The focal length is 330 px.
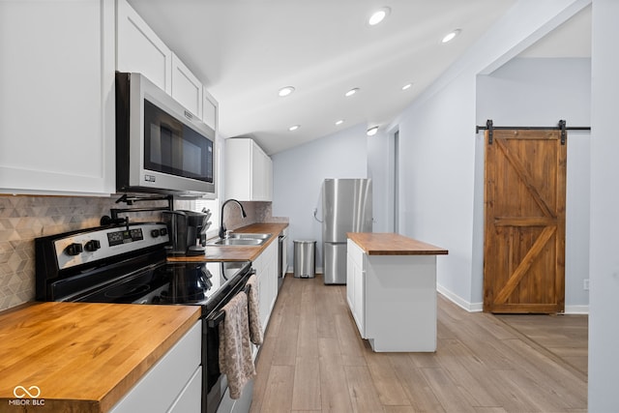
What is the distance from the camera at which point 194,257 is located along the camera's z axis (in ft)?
6.70

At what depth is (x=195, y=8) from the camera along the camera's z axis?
165cm

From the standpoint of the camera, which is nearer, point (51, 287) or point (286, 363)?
point (51, 287)

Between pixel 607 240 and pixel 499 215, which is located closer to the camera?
pixel 607 240

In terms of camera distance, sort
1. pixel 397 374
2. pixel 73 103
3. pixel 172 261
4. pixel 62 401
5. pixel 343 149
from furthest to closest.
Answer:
pixel 343 149 > pixel 397 374 > pixel 172 261 > pixel 73 103 > pixel 62 401

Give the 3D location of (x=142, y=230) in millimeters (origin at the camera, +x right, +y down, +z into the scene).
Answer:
(-902, 131, 1779)

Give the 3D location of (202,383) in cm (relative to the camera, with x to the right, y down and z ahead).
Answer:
(-37, 61, 113)

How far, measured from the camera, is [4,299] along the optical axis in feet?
3.52

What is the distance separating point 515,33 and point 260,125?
2731 millimetres

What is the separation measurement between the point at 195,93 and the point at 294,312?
2.55m

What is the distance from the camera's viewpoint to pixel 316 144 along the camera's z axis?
609cm

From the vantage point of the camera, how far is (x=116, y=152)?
3.97ft

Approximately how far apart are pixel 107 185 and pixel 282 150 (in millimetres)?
4961

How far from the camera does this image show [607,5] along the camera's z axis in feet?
5.10

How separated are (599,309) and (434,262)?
3.84 ft

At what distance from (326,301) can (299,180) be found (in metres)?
2.58

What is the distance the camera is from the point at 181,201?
261cm

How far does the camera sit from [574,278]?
12.3 ft

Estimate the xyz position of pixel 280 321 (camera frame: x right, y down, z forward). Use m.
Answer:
(-0.30, 1.18, 3.37)

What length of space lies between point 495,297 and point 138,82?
3.96m

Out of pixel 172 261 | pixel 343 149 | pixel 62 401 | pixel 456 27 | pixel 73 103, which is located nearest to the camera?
pixel 62 401

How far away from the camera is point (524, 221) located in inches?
145

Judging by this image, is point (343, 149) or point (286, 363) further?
point (343, 149)
